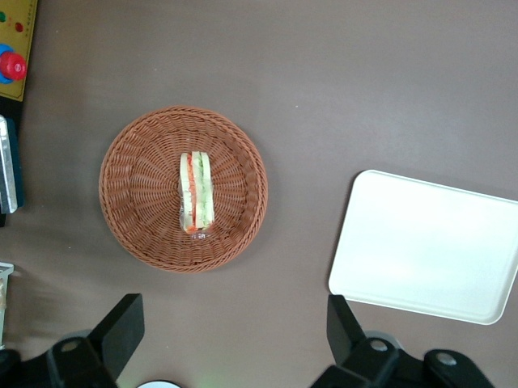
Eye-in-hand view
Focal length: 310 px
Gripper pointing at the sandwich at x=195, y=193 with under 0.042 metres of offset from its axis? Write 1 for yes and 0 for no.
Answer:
0
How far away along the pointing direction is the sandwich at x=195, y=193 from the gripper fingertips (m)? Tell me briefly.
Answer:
0.354 metres ahead.
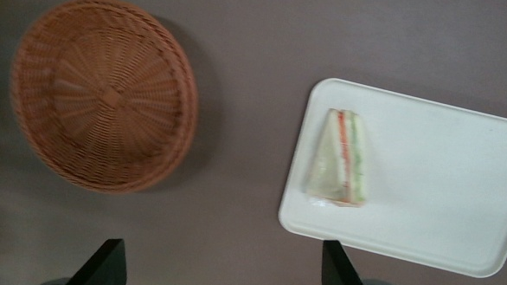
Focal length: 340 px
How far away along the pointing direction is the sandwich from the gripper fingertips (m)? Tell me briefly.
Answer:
0.366 metres ahead.
